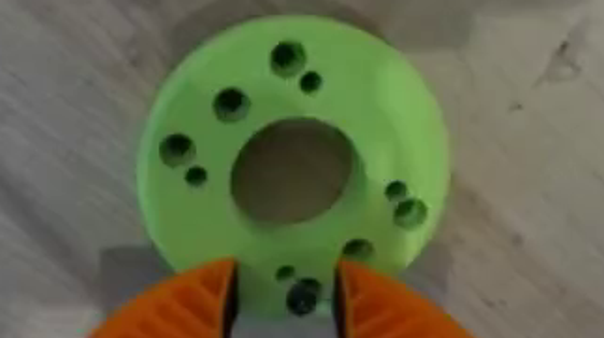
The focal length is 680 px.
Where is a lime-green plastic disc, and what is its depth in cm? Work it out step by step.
Pixel: (287, 68)
Endpoints: (144, 215), (437, 102)
Span in pixels = sqrt((437 - 144)^2 + (215 - 102)^2) = 314 px
Actual span: about 8.6 cm
Distance from the camera = focal length * actual span / span in pixels = 680 * 8.6 / 314 = 18.6 cm
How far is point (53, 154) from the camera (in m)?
0.198
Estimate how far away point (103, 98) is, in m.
0.193
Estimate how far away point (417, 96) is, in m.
0.183
